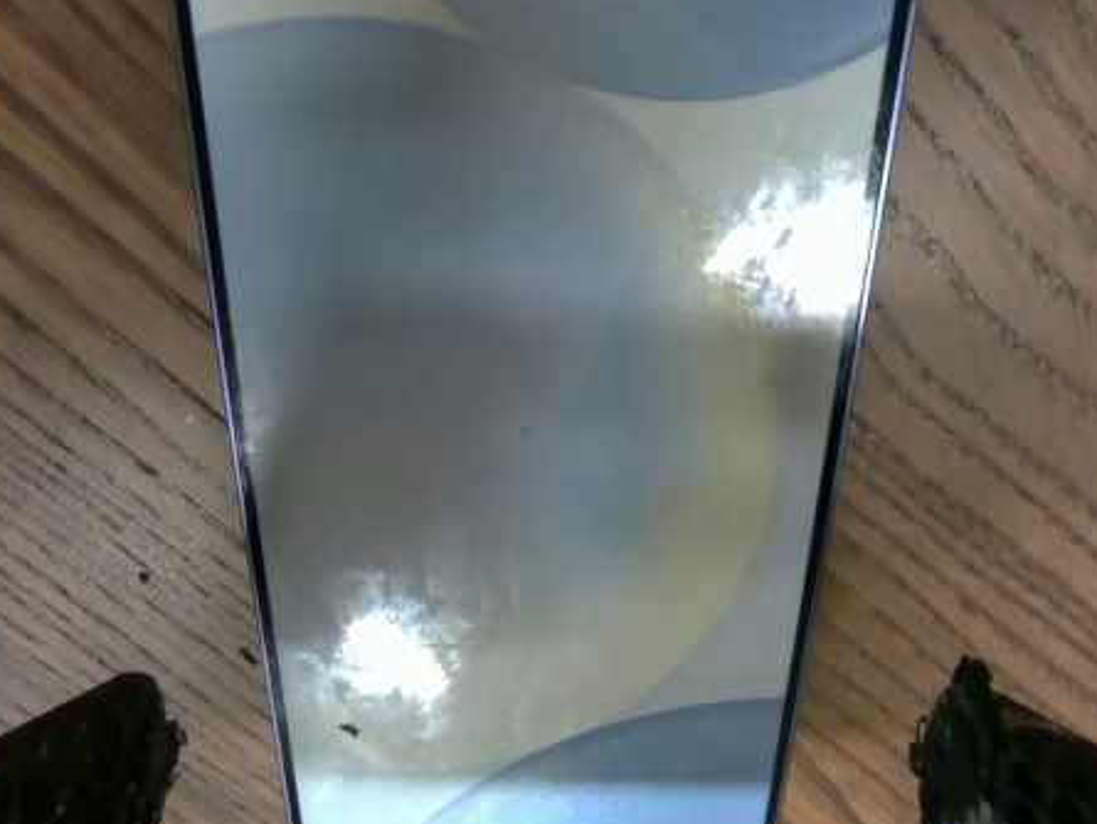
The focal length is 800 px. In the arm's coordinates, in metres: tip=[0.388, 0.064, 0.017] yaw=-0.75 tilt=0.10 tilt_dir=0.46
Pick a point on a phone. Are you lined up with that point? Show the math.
Phone: pixel (546, 188)
Spot straight below the gripper: (551, 647)
Offset right in the image ≈ 0.000 m
Offset up in the image ≈ 0.060 m
Image right, in the arm's axes = (cos(yaw), sin(yaw)) = (cos(-0.75), sin(-0.75)) = (0.732, -0.682)
Image up, in the arm's axes = (-sin(yaw), cos(yaw)) = (0.682, 0.732)
Move = offset right × image right + offset up × image up = 0.000 × (0.732, -0.682) + 0.060 × (0.682, 0.732) = (0.041, 0.044) m
Goal = tip + move = (0.388, 0.064) + (0.041, 0.044) = (0.429, 0.108) m
Distance to move = √(0.041² + 0.044²) = 0.060 m
Lined up (within 0.02 m)? 0.060 ≥ 0.02, so no
